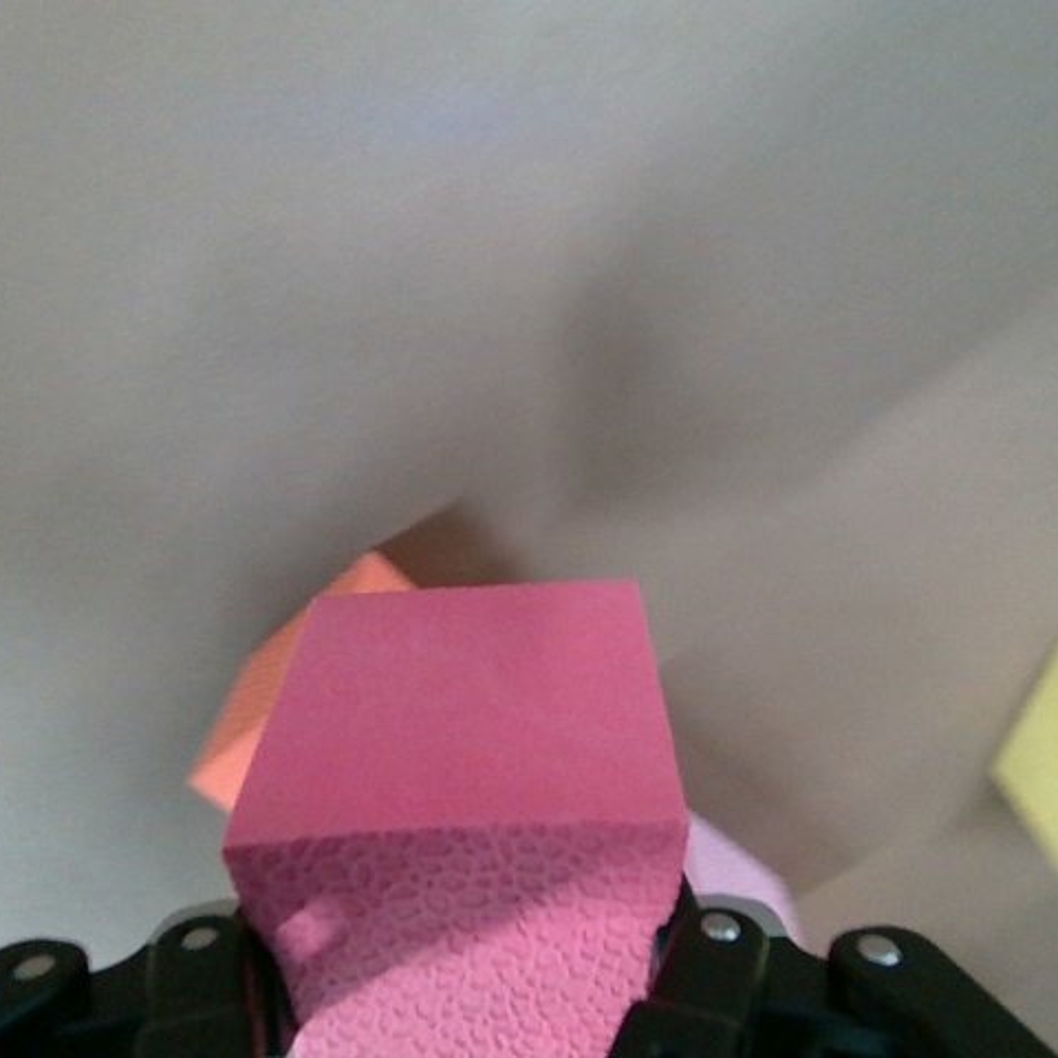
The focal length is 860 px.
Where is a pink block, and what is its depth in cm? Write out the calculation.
Pixel: (457, 836)
Edges: (232, 819), (686, 819)
Size in pixels = 686 - 232 = 454 px
Physical size ≈ 5.9 cm
Distance = focal length · physical size / size in pixels = 860 · 5.9 / 454 = 11.2 cm
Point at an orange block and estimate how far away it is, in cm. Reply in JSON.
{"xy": [217, 776], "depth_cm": 22.4}
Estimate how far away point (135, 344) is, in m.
0.24
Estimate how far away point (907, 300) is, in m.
0.23
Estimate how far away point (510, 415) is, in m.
0.25
